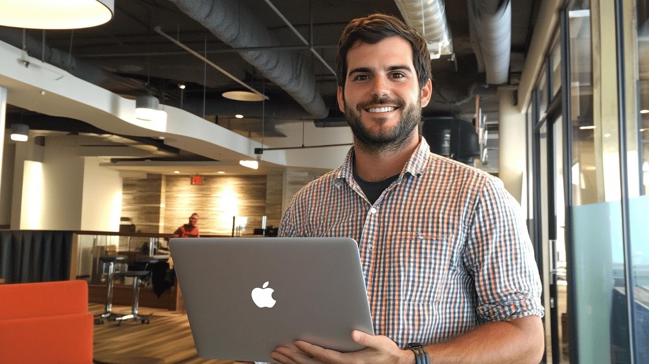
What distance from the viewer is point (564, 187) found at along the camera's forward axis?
13.1ft

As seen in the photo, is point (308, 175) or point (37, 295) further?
point (308, 175)

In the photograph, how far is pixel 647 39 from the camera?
1924 mm

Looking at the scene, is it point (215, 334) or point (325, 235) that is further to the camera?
point (325, 235)

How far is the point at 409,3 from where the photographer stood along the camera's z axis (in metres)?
3.99

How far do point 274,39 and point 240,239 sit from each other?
639 cm

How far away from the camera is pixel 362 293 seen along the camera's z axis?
117 centimetres

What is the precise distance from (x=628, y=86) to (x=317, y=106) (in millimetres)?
7350

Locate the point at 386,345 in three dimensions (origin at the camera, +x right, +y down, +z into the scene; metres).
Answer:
(0.12, 0.32, 1.18)

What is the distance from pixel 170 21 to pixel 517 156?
4927 mm

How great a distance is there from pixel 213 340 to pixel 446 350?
1.72ft

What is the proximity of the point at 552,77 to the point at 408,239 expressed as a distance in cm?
412

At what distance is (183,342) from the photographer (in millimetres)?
7043

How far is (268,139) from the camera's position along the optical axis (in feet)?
44.0

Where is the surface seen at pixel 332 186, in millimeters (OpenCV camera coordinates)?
(21, 13, 1654)

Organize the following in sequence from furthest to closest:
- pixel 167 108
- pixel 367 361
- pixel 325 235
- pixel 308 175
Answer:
pixel 308 175
pixel 167 108
pixel 325 235
pixel 367 361

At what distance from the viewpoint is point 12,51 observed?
616 centimetres

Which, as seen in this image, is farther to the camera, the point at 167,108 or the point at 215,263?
the point at 167,108

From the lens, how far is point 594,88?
288 centimetres

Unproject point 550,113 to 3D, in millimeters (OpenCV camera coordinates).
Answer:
(1901, -575, 5047)

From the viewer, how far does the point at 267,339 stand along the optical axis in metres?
1.29

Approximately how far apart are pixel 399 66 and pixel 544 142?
16.6ft

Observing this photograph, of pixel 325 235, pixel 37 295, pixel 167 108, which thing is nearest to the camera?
pixel 325 235
